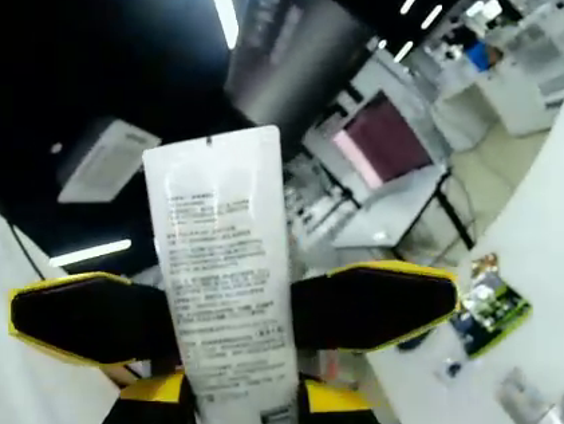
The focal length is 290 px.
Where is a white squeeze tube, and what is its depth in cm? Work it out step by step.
Location: (215, 187)
Opposite edges: (176, 333), (291, 324)
Span in pixels = √((291 - 176)² + (333 - 324)²) = 115 px
Real span ≈ 4.0 cm
Depth = focal length × real span / span in pixels = 290 × 4.0 / 115 = 10.1 cm
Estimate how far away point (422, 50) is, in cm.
289.0
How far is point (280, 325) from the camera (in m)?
0.096
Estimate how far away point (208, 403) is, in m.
0.093
